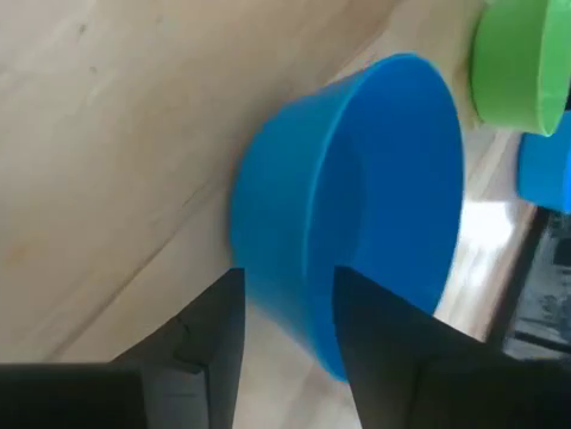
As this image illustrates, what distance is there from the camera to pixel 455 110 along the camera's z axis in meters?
0.163

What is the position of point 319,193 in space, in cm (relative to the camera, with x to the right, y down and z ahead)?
(1.5, -0.9, 17.5)

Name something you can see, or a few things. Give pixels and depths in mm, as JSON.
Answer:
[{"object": "blue bowl", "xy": [396, 191], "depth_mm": 195}]

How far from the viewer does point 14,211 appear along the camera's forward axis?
3.47 inches

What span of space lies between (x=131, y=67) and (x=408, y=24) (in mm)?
174

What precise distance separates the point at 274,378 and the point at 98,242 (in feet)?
0.347

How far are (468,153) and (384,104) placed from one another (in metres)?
0.190

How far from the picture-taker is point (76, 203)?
9.9cm

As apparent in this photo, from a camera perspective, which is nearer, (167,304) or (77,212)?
(77,212)

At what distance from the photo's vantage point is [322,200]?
17.8 cm

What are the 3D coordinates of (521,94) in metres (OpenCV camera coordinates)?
(0.163, -0.083, 0.279)

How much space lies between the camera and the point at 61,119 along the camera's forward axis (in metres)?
0.094

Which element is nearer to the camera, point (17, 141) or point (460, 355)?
point (460, 355)

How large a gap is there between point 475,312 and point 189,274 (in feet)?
1.196

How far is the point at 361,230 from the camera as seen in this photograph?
0.202 metres

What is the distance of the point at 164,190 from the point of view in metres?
0.119

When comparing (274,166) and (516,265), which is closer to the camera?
(274,166)

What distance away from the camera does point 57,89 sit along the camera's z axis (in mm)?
92
